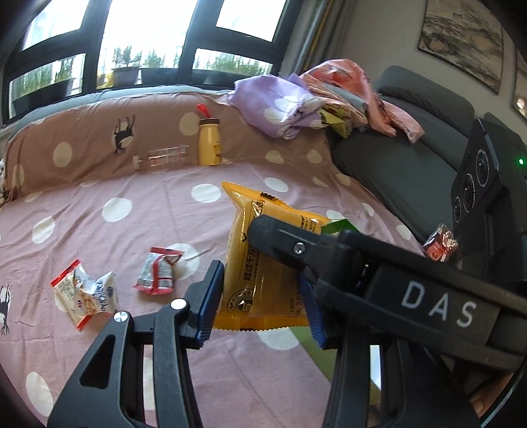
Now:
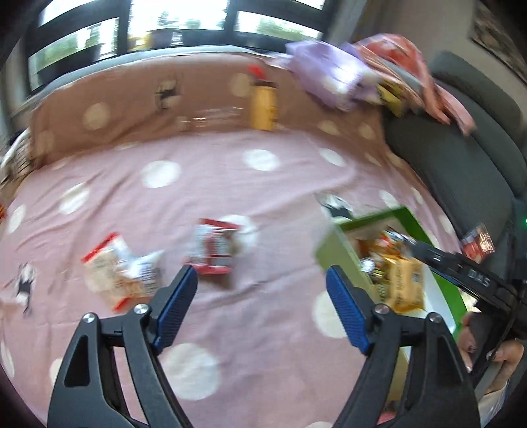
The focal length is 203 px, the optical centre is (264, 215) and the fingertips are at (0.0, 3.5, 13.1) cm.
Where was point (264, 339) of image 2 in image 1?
[208, 352]
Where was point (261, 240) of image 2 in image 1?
[201, 264]
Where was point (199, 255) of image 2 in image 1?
[148, 279]
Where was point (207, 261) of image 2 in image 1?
[155, 284]
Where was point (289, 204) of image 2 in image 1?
[229, 231]
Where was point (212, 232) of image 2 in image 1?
[160, 258]
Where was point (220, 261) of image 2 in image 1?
[164, 283]
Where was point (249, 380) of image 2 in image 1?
[198, 391]
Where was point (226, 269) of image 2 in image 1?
[168, 290]
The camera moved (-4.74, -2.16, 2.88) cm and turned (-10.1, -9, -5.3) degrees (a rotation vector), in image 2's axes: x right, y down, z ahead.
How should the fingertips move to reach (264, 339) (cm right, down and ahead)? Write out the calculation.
In image 1: (208, 352)
Lens distortion: too large to triangulate
Depth ≈ 20.7 cm
Right of the camera ≈ 0.1 cm
Down from the camera ≈ 14.6 cm
Offset = (right, down, depth) - fingertips = (0.1, 14.6, 20.7) - (0.0, 3.5, 13.1) = (0.1, 11.1, 7.6) cm
Between the fingers? no
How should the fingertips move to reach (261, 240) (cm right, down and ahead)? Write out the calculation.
In image 1: (201, 264)
Lens distortion: too large to triangulate
Depth ≈ 29.6 cm
Right of the camera = (x - centre x) · depth / focal length = (261 - 264) · 29.6 / 203 = -0.4 cm
Down from the camera = (y - centre y) · depth / focal length = (240 - 215) · 29.6 / 203 = 3.6 cm
Offset = (right, down, depth) - fingertips = (-0.4, 3.6, 29.6) - (0.0, 3.5, 13.1) = (-0.4, 0.1, 16.5) cm
Between the fingers? no
